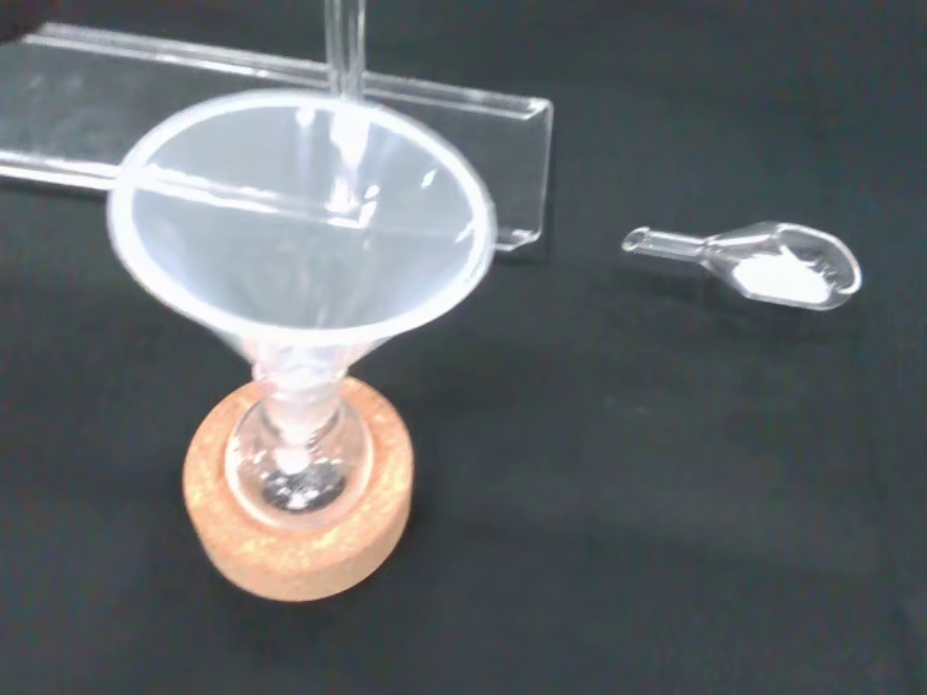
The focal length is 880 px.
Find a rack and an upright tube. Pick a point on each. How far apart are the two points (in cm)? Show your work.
Rack: pixel (102, 104), depth ~ 44.7 cm
Upright tube: pixel (345, 42), depth ~ 38.0 cm
Offset across the image ~ 13.1 cm
Depth offset = 44.7 - 38.0 = 6.7 cm
Distance = sqrt(offset across the image**2 + depth offset**2) = sqrt(13.1**2 + 6.7**2) = 14.7 cm
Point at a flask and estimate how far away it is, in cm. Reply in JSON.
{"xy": [297, 472], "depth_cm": 30.2}
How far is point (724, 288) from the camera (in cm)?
41.5
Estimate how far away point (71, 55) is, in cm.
46.5
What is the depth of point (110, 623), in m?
0.31
